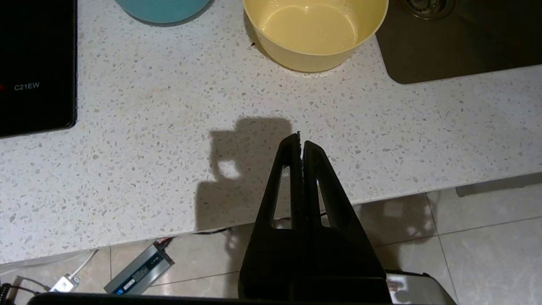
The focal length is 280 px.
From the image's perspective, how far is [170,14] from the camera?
0.969 ft

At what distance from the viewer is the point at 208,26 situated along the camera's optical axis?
309 millimetres

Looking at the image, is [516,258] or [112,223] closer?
[112,223]

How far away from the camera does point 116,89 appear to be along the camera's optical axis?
0.29 metres

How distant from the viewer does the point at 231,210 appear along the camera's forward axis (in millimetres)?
259

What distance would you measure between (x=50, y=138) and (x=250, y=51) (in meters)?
0.22

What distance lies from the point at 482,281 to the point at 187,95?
1266 mm

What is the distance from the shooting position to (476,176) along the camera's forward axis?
26.8 centimetres

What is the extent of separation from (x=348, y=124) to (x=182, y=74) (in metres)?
0.18

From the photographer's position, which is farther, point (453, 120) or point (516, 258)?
point (516, 258)

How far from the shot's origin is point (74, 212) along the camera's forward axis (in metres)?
0.26

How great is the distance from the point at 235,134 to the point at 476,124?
246 millimetres

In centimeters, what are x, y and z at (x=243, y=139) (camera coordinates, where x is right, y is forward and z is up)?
(-2.7, 28.1, 1.3)

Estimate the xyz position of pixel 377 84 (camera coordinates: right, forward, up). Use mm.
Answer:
(113, 298, 73)

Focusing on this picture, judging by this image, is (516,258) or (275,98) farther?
(516,258)

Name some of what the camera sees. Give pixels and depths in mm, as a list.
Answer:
- yellow bowl (312,30): 307 mm

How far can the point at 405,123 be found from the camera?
28.6cm

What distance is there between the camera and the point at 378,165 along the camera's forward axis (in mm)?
273
